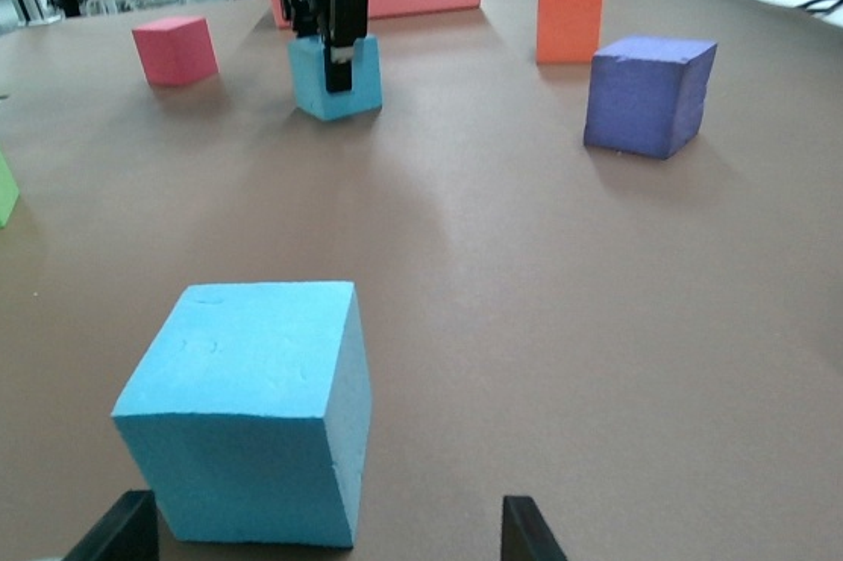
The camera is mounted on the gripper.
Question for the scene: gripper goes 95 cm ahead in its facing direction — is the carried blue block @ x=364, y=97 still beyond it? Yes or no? no
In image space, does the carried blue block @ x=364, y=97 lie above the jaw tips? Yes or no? yes
